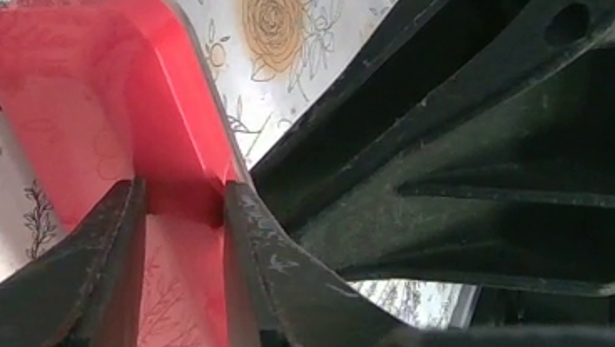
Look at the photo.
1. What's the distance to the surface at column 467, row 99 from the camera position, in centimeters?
~14.5 centimeters
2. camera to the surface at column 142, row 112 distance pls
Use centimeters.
~14.0 centimeters
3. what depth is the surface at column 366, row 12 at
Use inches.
~13.3 inches
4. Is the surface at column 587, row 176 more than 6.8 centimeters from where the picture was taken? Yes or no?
Yes
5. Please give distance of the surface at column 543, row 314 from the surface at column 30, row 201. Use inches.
~14.4 inches
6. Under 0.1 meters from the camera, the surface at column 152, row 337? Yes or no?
No
